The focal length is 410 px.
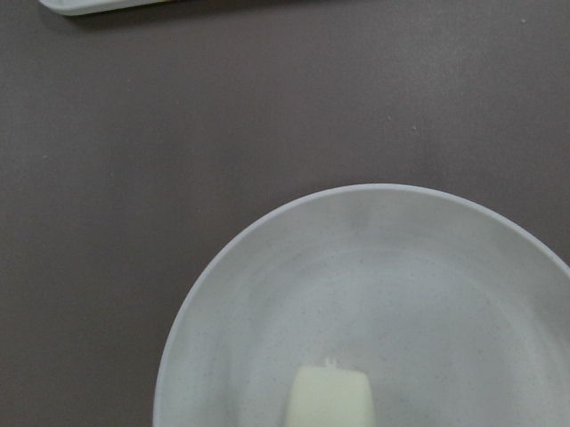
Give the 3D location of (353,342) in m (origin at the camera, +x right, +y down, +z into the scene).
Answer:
(0.033, 0.064, 0.202)

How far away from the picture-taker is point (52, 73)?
10.76 inches

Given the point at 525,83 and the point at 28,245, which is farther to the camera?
the point at 28,245

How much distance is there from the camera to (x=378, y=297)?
0.670 ft

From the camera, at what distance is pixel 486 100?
0.22 metres

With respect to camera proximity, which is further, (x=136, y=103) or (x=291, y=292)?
(x=136, y=103)

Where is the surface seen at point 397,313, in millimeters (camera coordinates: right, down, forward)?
(55, 50, 201)

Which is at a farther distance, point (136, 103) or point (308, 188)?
point (136, 103)

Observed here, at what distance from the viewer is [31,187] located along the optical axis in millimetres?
254

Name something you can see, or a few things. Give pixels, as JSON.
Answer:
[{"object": "bun", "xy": [330, 399]}]

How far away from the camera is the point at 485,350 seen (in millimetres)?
190

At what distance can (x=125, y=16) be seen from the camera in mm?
276

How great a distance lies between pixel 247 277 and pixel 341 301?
49 millimetres

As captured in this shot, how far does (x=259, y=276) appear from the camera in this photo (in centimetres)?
20.6

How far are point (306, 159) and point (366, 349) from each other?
104 millimetres

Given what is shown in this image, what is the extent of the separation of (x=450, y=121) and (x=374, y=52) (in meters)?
0.06

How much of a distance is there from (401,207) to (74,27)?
25.0 centimetres

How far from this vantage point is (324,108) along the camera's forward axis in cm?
23.5
